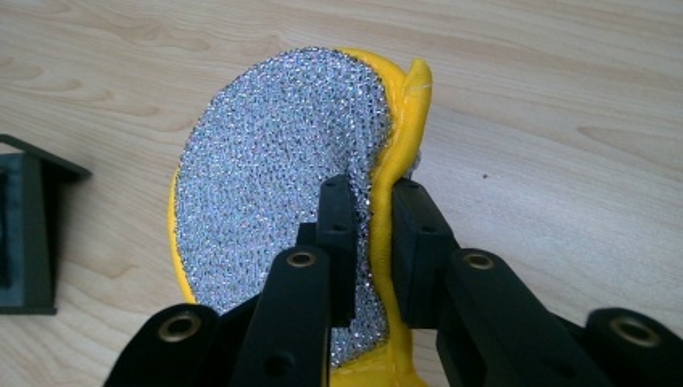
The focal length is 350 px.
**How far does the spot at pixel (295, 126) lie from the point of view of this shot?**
10.1 centimetres from the camera.

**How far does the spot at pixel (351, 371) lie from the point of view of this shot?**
8.7 centimetres from the camera.

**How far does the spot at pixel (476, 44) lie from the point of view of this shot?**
20.3 centimetres from the camera.

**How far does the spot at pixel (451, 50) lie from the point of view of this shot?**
20.5 centimetres from the camera.

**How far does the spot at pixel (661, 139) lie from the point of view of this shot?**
16.4 centimetres from the camera.

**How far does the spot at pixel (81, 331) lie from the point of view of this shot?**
20.4 centimetres from the camera.

